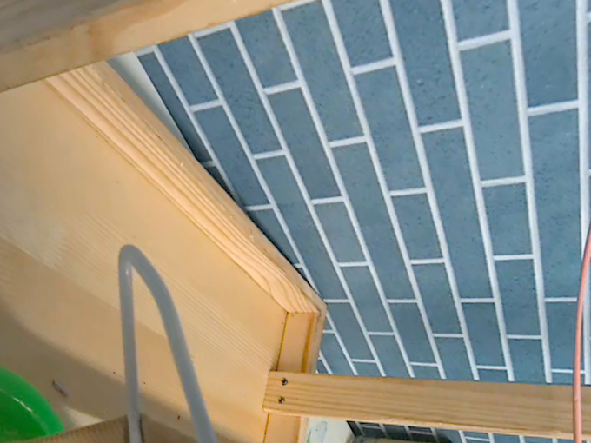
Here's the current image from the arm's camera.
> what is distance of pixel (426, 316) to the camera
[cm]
~70 centimetres
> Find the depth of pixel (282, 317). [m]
~0.72 metres
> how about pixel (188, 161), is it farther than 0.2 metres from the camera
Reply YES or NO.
YES
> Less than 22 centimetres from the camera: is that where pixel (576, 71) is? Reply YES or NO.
NO
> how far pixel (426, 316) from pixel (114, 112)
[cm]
~43 centimetres
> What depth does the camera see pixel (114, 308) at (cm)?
~47 centimetres
